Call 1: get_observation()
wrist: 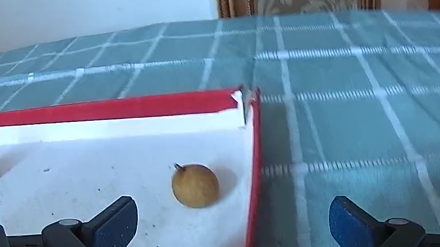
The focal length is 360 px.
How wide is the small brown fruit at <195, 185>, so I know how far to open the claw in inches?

1.2 inches

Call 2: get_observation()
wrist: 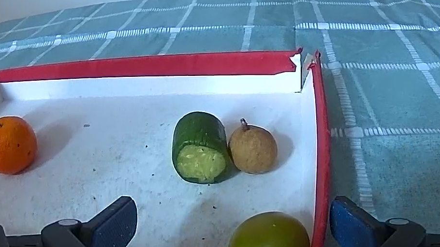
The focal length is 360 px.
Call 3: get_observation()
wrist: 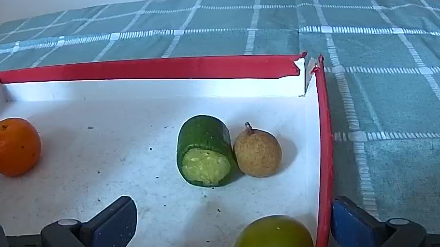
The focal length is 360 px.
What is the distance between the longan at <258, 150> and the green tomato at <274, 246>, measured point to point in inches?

2.9 inches

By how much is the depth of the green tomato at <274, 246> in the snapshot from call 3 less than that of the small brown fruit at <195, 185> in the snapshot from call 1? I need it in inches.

2.9 inches

